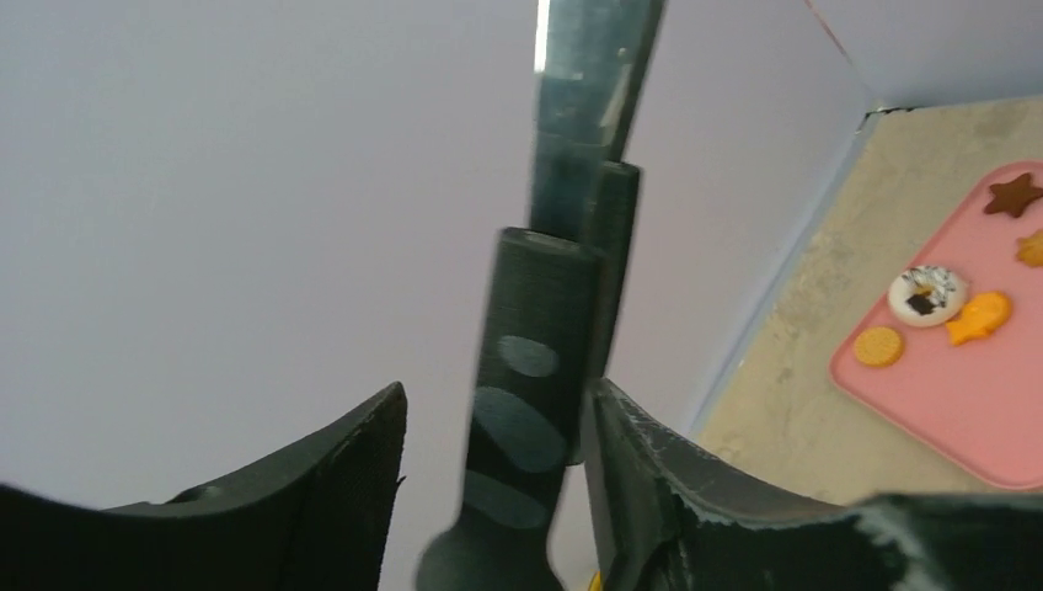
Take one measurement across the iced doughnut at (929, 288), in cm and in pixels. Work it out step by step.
Physical span ≈ 6.5 cm
Edges: (927, 265), (927, 326)
Apparent span = 326 - 265 = 61 px
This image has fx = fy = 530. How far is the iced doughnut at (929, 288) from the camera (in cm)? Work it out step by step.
Depth = focal length * physical span / apparent span = 530 * 6.5 / 61 = 56.5 cm
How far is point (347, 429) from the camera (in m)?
0.102
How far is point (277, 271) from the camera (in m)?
0.519
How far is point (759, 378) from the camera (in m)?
0.687
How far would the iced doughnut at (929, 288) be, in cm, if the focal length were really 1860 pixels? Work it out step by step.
Depth = focal length * physical span / apparent span = 1860 * 6.5 / 61 = 198.2 cm
